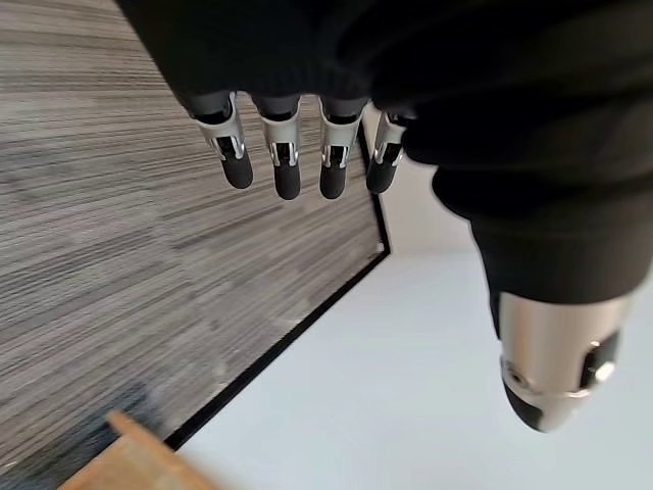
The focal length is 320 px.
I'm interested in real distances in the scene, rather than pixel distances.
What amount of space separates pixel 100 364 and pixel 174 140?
491mm

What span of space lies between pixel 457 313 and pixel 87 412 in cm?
83.2

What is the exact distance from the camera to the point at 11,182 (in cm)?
51.7

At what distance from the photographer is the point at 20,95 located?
20.63 inches

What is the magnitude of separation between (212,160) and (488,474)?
32.88 inches

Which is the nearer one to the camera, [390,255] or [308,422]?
[308,422]

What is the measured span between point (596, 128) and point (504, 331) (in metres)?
0.04

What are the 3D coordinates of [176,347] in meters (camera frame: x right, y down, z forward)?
(-0.354, 0.189, 0.720)

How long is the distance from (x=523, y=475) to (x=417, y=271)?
2.405 ft

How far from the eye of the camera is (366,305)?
999 millimetres

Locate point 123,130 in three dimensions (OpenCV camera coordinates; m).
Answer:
(-0.422, -0.268, 0.644)

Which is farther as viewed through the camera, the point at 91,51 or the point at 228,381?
the point at 228,381

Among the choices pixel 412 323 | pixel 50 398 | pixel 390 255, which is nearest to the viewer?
pixel 50 398

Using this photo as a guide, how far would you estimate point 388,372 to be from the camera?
27.97 inches

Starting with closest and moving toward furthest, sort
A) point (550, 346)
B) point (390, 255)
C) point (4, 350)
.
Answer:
point (550, 346) < point (4, 350) < point (390, 255)

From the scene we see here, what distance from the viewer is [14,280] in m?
0.52

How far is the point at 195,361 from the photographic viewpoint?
75.4 centimetres

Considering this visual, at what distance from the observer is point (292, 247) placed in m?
1.00

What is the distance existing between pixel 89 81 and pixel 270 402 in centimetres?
73.8

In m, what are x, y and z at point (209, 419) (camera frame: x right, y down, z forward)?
(-0.280, 0.351, 0.723)

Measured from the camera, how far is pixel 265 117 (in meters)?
0.13

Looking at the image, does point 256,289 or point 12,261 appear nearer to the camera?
point 12,261

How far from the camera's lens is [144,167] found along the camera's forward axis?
2.207ft
